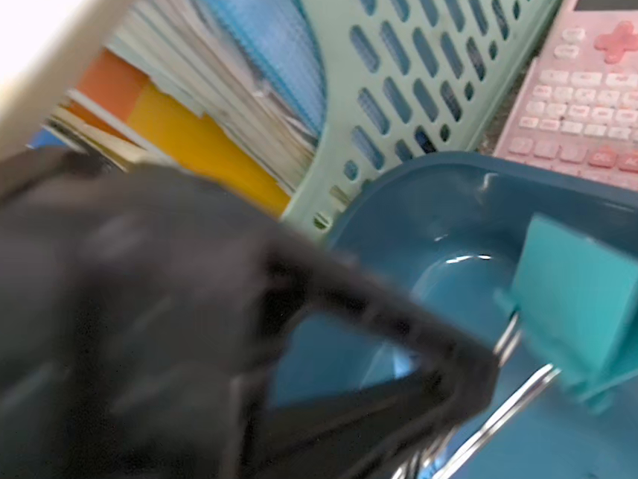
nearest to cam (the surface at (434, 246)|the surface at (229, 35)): the surface at (229, 35)
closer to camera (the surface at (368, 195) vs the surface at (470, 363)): the surface at (470, 363)
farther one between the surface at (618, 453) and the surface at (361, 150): the surface at (361, 150)
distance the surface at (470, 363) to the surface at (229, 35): 12.3 centimeters
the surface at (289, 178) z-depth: 22.3 centimeters
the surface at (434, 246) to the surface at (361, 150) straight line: 6.0 centimeters
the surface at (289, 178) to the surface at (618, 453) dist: 16.9 centimeters
